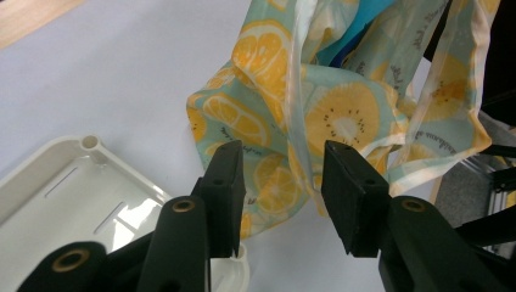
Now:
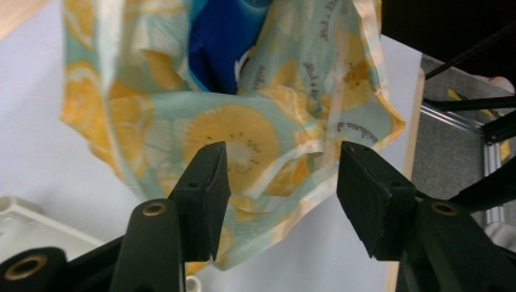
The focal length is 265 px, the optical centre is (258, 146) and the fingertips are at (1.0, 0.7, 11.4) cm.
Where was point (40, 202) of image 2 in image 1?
[112, 148]
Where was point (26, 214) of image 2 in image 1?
[106, 155]
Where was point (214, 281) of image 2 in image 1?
[255, 249]
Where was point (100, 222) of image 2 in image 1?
[159, 177]
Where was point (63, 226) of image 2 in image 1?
[134, 171]
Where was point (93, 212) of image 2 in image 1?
[154, 167]
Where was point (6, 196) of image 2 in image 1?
[94, 136]
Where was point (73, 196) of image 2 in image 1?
[139, 149]
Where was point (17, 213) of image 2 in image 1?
[99, 152]
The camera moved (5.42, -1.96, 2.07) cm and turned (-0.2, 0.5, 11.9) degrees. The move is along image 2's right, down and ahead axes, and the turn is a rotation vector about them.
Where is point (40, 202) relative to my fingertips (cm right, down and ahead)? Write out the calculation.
Match in image 1: (112, 148)
Lens distortion: small
Without the rotation = (112, 148) rotated by (0.2, -0.5, -11.9) degrees = (112, 178)
Parallax in x = 112 − 40 = 72 px
Pixels from centre = 112 − 258 = -146 px
Depth = (focal length × move right − pixels from centre × move ahead) / parallax = (265 × 5.42 − (-146) × 2.07) / 72 = (1436.3 − (-302.22)) / 72 = 1738.52 / 72 = 24.1 cm
Right of the camera ≈ -20.0 cm
Down from the camera ≈ 5.2 cm
From the fingertips = (right, down, depth) − fingertips = (-20.0, 5.2, 24.1) − (1.0, 0.7, 11.4) = (-21.0, 4.5, 12.7) cm
Between the fingers? no
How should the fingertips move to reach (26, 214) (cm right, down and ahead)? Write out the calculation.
Match in image 1: (106, 155)
Lens distortion: small
Without the rotation = (106, 155) rotated by (0.2, -0.5, -11.9) degrees = (108, 186)
Parallax in x = 108 − 26 = 82 px
Pixels from centre = 108 − 258 = -150 px
Depth = (focal length × move right − pixels from centre × move ahead) / parallax = (265 × 5.42 − (-150) × 2.07) / 82 = (1436.3 − (-310.5)) / 82 = 1746.8 / 82 = 21.3 cm
Right of the camera ≈ -18.9 cm
Down from the camera ≈ 5.6 cm
From the fingertips = (right, down, depth) − fingertips = (-18.9, 5.6, 21.3) − (1.0, 0.7, 11.4) = (-19.9, 4.9, 9.9) cm
Between the fingers? no
